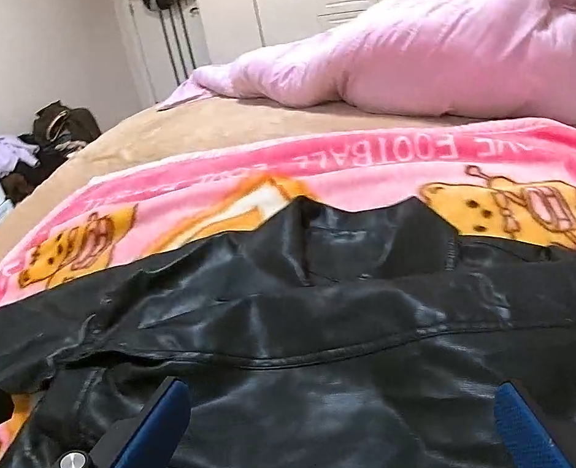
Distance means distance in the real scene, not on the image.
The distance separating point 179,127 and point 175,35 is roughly 94.7 in.
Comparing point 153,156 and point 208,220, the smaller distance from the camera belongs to point 208,220.
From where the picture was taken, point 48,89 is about 83.8 in away.
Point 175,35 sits 113.9 in from the camera.
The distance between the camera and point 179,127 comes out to 42.8 in.
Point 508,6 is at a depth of 19.9 in.
